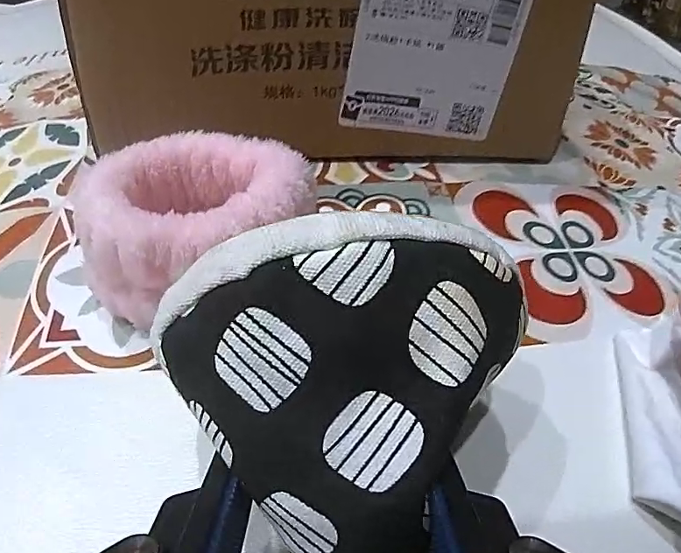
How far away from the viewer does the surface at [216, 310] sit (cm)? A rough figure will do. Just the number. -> 9
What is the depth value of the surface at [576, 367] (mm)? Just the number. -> 175
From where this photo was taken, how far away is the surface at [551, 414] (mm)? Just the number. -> 161
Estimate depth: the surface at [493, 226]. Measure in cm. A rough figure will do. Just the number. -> 23
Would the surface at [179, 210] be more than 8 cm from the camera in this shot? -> yep
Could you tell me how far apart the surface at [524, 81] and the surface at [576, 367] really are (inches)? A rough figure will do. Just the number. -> 5
